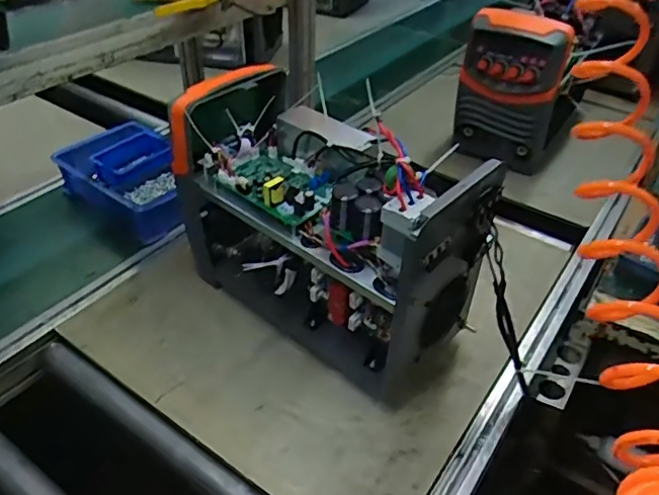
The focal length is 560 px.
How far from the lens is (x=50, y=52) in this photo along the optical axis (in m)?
0.733

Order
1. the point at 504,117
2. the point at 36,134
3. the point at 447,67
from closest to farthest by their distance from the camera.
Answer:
the point at 504,117 → the point at 36,134 → the point at 447,67

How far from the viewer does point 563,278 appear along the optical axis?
1.049 metres

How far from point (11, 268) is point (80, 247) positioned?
0.409 ft

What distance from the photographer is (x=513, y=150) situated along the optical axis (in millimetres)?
1280

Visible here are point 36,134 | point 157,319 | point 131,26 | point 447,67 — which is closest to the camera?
point 131,26

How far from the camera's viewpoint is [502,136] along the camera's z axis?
1.261 meters

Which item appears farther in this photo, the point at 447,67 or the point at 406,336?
the point at 447,67

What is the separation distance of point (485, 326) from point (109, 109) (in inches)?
41.98

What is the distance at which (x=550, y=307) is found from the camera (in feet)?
3.360

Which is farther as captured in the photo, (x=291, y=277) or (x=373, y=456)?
(x=291, y=277)

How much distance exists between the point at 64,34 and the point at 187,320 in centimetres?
44.5

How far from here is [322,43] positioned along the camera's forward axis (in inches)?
71.84

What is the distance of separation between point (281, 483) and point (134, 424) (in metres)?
0.233

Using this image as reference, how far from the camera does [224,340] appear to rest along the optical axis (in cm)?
87.0

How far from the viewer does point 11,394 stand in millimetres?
845

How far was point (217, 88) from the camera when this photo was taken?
0.796 metres

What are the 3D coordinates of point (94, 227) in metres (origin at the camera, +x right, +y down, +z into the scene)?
(-0.473, -0.041, 1.144)

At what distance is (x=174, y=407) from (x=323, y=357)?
22.3cm

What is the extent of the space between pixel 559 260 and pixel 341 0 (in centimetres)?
137.6

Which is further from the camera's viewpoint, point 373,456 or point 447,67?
point 447,67

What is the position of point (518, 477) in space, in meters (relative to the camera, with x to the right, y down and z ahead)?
(0.395, 0.480, 1.180)

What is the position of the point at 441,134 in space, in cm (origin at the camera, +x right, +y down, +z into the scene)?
(26.5, -26.7, 132.5)
